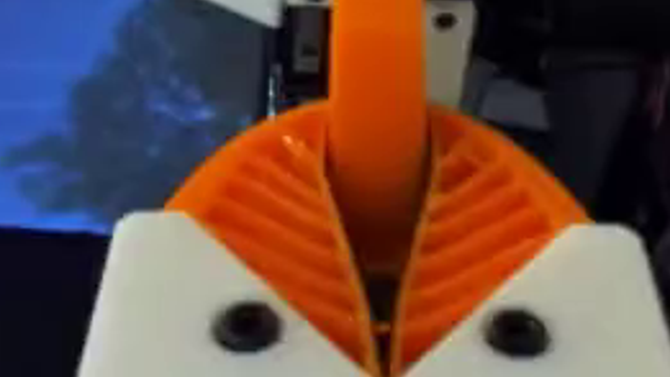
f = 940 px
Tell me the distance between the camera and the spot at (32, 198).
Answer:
2.56 meters
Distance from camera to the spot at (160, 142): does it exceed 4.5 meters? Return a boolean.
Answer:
False
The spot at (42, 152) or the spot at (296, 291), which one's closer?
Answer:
The spot at (296, 291)
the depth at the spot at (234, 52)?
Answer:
2.75 meters
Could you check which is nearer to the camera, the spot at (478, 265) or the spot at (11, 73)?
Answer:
The spot at (478, 265)
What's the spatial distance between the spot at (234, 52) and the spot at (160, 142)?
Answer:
0.35 meters
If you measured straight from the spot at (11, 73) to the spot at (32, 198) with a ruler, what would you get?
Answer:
0.38 meters
